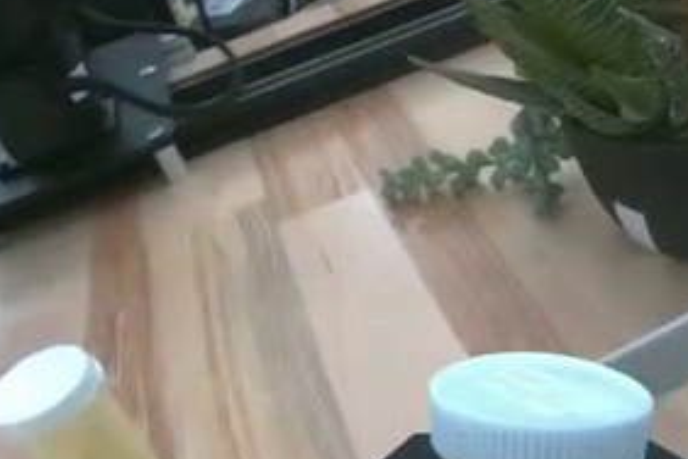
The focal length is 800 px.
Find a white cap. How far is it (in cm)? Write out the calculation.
Position in the image: (540, 418)
Edges: (433, 419), (650, 419)
Size in the image = 650 - 433 = 217 px
True size ~ 2.4 cm
Depth = focal length * true size / size in the image = 800 * 2.4 / 217 = 8.8 cm
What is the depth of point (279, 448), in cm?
23.9
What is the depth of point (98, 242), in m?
0.37
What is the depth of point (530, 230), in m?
0.29
